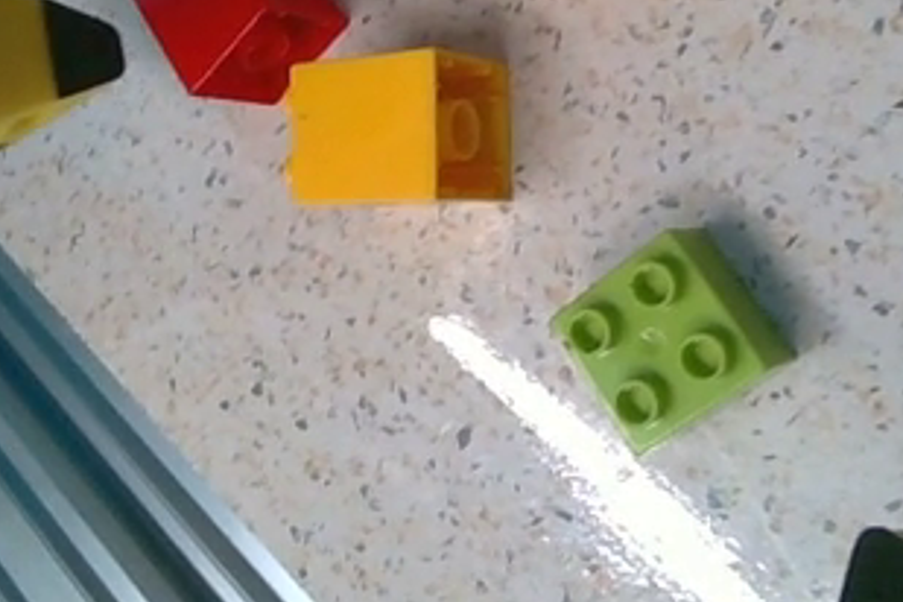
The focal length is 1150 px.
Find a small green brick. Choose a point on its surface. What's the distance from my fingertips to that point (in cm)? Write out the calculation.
Where the fingertips would meet: pixel (371, 588), depth ≈ 9.3 cm
Small green brick: pixel (664, 334), depth ≈ 21.6 cm
Forward = object depth - fingertip depth = 21.6 - 9.3 = 12.3 cm
Right of the fingertips ≈ 5.7 cm
Down from the fingertips ≈ -0.2 cm
Straight-line distance = √(forward² + right² + down²) = √(12.3² + 5.7² + (-0.2)²) = 13.6 cm
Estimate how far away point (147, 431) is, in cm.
32.8
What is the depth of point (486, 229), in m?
0.261
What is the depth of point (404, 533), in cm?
27.1
